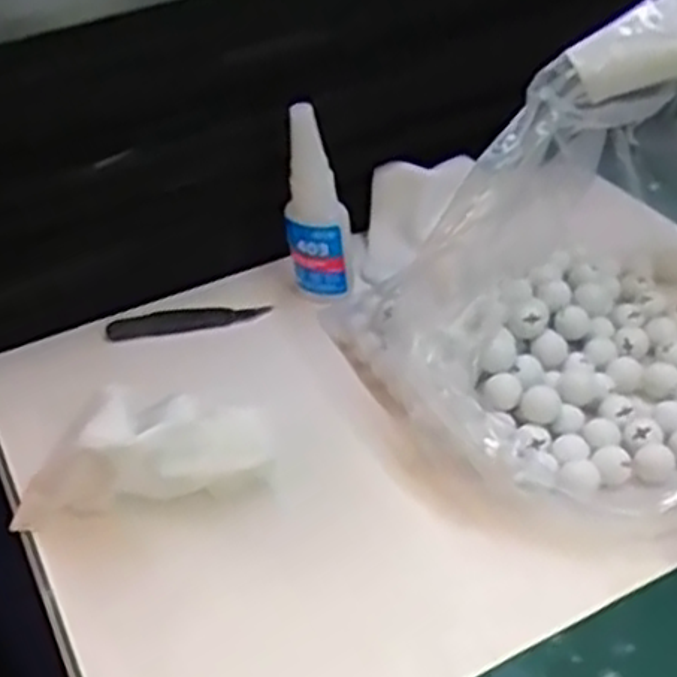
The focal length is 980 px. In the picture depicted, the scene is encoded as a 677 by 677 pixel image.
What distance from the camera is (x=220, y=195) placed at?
51.8cm

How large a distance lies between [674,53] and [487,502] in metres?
0.204

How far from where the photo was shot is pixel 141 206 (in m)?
0.499

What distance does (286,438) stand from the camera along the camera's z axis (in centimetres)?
44.3

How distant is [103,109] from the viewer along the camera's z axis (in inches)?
18.29

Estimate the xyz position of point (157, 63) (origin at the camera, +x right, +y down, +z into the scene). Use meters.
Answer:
(-0.087, -0.132, 0.471)

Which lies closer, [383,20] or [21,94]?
[21,94]

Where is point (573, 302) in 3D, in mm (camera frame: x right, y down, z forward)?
(115, -18, 481)

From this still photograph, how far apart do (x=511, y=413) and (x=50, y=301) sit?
0.807 ft

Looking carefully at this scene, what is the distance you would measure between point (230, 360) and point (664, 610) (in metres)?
0.236

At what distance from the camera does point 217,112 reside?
0.498 meters

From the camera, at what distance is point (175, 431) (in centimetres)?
40.4

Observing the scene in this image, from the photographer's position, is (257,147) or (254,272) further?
(254,272)

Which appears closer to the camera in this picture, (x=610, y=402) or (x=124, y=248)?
(x=610, y=402)

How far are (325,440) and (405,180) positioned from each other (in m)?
0.194

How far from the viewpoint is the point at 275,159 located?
508mm

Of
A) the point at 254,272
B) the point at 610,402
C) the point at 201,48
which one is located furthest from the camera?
the point at 254,272

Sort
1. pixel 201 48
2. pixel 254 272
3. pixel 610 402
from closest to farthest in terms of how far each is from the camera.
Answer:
pixel 610 402 < pixel 201 48 < pixel 254 272

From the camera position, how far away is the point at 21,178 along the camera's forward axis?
0.457 metres

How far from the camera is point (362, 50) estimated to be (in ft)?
1.700

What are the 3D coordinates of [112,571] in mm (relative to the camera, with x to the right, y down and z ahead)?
(-97, 100, 422)

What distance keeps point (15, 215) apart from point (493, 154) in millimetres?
225
